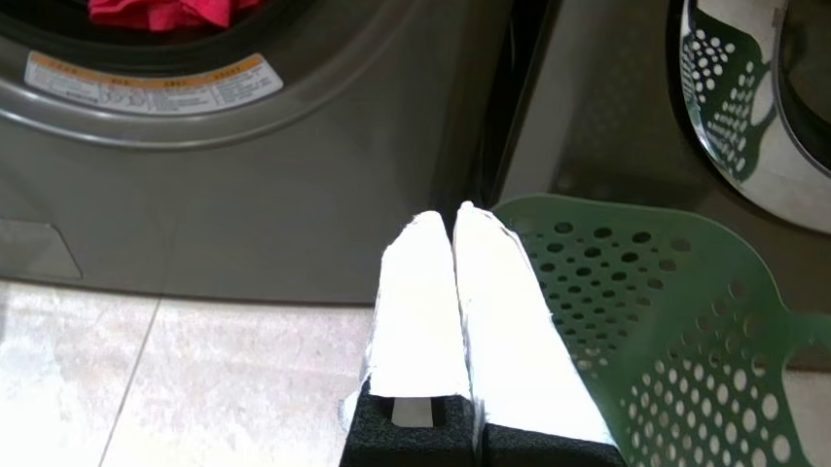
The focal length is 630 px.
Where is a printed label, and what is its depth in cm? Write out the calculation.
Position in the image: (225, 89)
Endpoints: (26, 82), (282, 86)
Size in pixels = sqrt((282 - 26)^2 + (86 - 82)^2) = 256 px
Physical size: about 24.7 cm
Distance = focal length * physical size / size in pixels = 630 * 24.7 / 256 = 60.8 cm
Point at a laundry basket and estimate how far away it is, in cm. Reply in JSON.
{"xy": [683, 334], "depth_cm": 66.1}
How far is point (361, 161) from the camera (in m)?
0.64
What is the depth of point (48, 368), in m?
0.78
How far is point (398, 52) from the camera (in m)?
0.53
